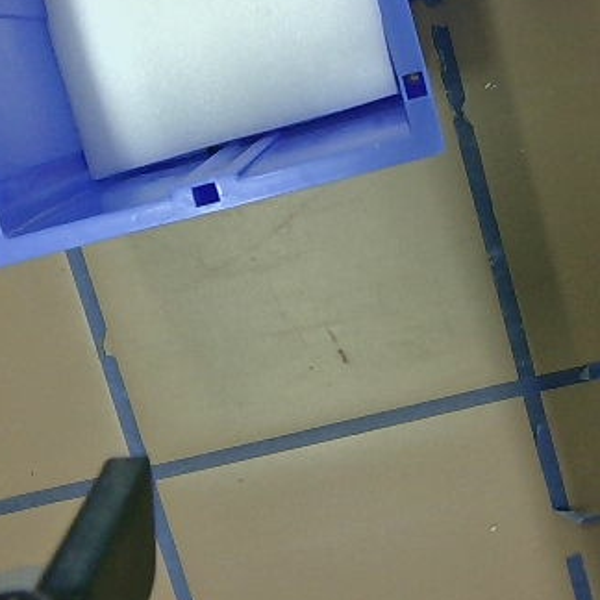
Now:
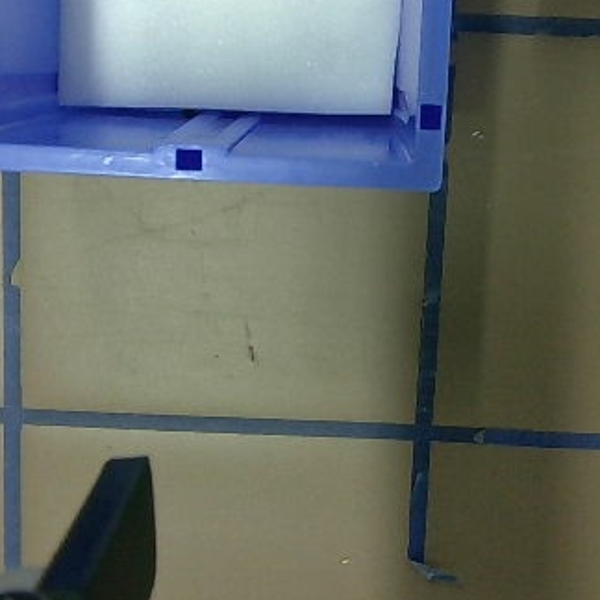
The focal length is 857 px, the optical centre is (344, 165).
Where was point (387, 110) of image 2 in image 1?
[394, 89]
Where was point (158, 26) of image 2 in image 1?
[158, 80]
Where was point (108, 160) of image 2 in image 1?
[134, 217]
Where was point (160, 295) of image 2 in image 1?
[242, 326]
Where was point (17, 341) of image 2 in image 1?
[128, 405]
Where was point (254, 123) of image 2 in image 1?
[272, 141]
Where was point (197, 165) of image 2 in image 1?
[214, 197]
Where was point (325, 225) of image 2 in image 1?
[372, 215]
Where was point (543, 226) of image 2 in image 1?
[583, 154]
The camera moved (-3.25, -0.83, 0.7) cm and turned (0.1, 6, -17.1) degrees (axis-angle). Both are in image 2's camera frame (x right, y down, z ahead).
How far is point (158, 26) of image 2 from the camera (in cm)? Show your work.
Match in image 1: (158, 80)
Lens distortion: small
With the camera's turn undone = (158, 80) rotated by (-0.1, -6, 17.1) degrees = (97, 13)
Parallax in x = 97 - 158 = -61 px
Pixels from centre = 97 - 344 = -247 px
Depth = (focal length × move right - pixels from centre × move ahead) / parallax = (857 × (-3.25) - (-247) × 0.7) / (-61) = (-2785.25 - (-172.9)) / (-61) = -2612.35 / (-61) = 42.8 cm
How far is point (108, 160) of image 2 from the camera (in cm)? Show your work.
Match in image 1: (134, 217)
Lens distortion: small
With the camera's turn undone = (134, 217) rotated by (-0.1, -6, 17.1) degrees = (31, 140)
Parallax in x = 31 - 108 = -77 px
Pixels from centre = 31 - 344 = -313 px
Depth = (focal length × move right - pixels from centre × move ahead) / parallax = (857 × (-3.25) - (-313) × 0.7) / (-77) = (-2785.25 - (-219.1)) / (-77) = -2566.15 / (-77) = 33.3 cm
